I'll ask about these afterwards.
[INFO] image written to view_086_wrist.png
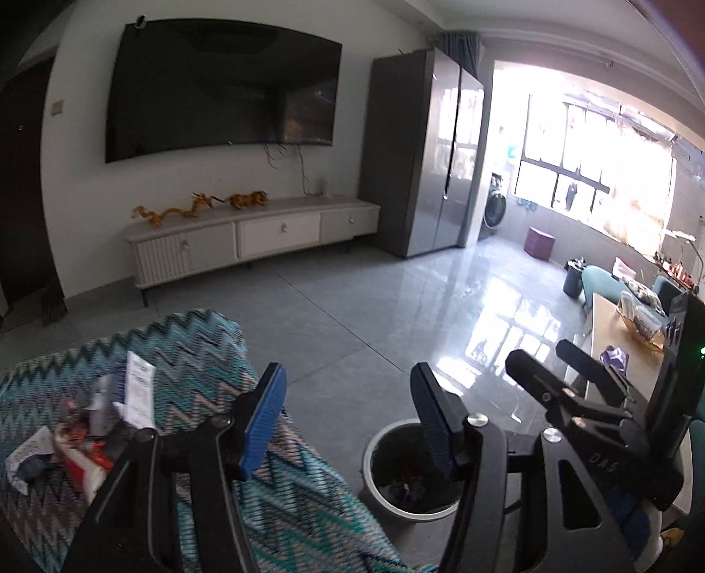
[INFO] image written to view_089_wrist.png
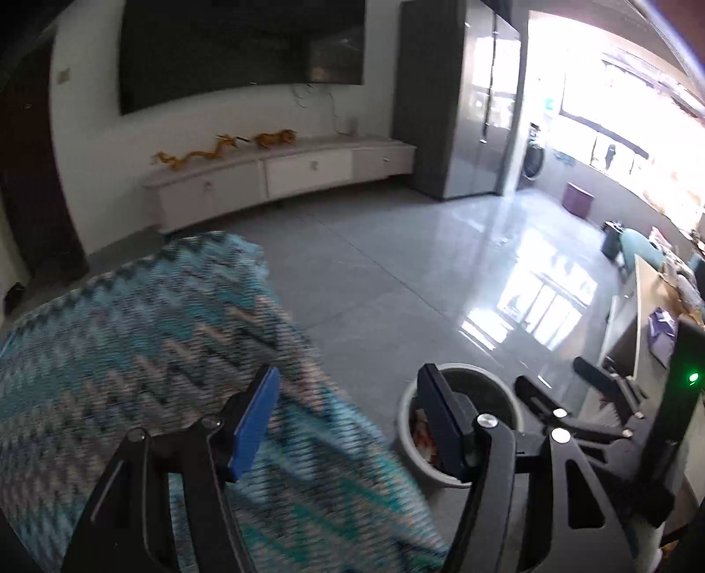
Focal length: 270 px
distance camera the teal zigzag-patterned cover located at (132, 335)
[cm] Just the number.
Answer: 25
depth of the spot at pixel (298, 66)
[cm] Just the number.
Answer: 118
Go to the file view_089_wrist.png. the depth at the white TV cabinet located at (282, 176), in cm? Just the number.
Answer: 138
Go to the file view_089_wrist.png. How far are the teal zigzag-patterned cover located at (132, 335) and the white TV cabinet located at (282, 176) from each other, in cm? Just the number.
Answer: 135
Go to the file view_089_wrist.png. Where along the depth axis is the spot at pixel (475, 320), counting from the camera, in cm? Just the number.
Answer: 95
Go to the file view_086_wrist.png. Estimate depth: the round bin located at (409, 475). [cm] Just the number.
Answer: 59
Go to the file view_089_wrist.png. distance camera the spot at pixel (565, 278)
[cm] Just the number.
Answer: 124
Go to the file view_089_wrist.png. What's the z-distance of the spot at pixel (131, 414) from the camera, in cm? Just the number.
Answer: 18
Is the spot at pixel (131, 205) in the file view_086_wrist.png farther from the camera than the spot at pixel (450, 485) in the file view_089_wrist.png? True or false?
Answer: True.
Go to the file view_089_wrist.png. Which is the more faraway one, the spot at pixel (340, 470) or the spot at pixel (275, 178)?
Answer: spot at pixel (275, 178)
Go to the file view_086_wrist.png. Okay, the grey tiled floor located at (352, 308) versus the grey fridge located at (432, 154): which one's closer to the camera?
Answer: grey tiled floor
